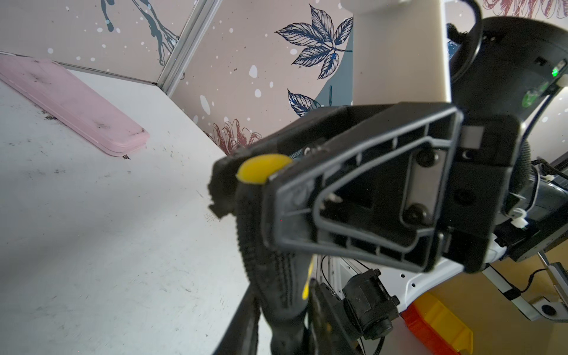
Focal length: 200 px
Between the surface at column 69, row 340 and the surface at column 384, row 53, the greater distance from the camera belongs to the surface at column 69, row 340.
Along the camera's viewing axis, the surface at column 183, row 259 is 30.5 cm out.
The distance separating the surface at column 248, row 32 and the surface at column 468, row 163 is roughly 67.7 cm.
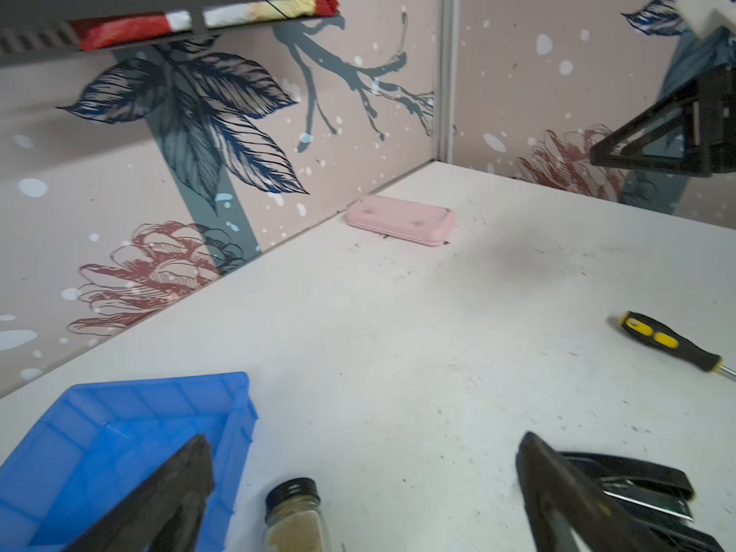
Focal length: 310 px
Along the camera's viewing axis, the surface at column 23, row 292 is 40.2 cm out.
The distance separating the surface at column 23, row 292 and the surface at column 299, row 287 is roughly 36.2 cm.
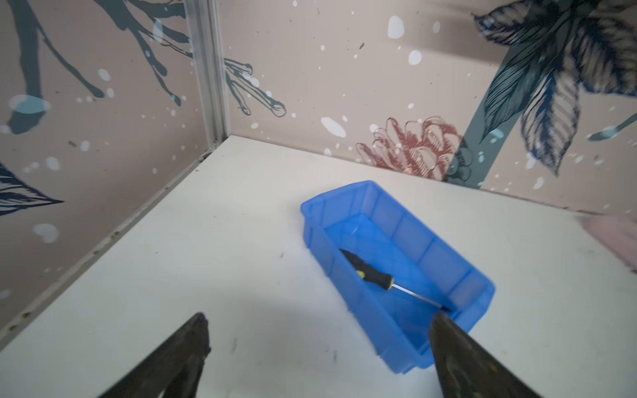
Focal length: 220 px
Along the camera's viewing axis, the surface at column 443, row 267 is 28.6 cm out.
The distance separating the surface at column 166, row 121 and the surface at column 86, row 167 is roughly 14.9 cm.
